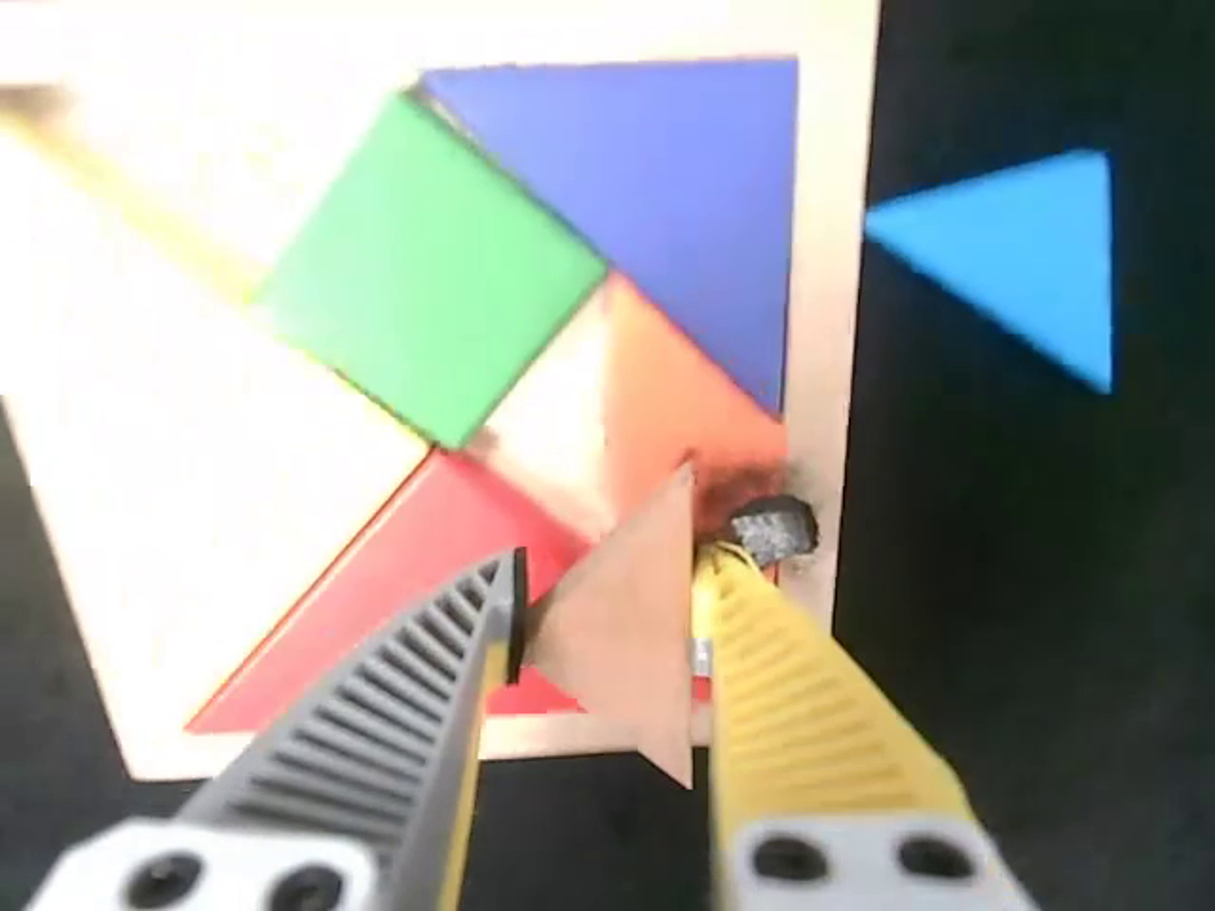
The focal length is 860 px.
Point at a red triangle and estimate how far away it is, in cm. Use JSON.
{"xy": [390, 591], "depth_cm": 13.6}
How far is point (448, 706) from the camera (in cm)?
9.2
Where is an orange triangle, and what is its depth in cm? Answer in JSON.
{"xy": [672, 409], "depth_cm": 12.6}
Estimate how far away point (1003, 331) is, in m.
0.127
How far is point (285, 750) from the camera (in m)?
0.085
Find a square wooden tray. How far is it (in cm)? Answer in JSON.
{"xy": [832, 285], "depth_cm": 11.8}
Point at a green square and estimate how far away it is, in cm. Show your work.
Position in the image: (428, 264)
Edge pixels: (323, 196), (536, 356)
Size in the image = √((536 − 323)² + (356 − 196)²) = 266 px
Actual size ≈ 3.5 cm
Distance = focal length × actual size / size in the image = 860 × 3.5 / 266 = 11.3 cm
